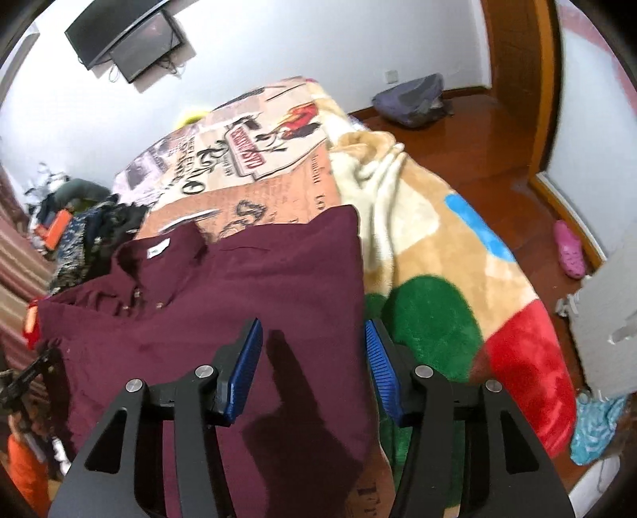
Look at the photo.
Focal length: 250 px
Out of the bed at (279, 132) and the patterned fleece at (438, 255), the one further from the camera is the bed.
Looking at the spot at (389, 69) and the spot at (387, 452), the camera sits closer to the spot at (387, 452).
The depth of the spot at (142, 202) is 563 millimeters.
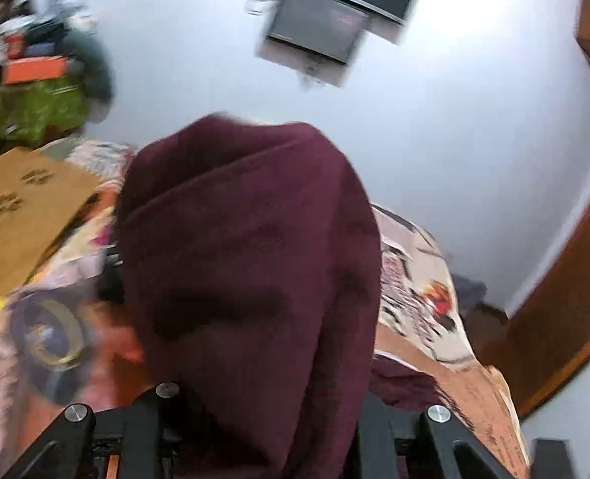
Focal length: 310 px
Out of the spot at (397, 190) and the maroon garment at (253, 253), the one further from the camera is the spot at (397, 190).
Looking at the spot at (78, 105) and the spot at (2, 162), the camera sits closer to the spot at (2, 162).
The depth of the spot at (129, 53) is 1199 millimeters.
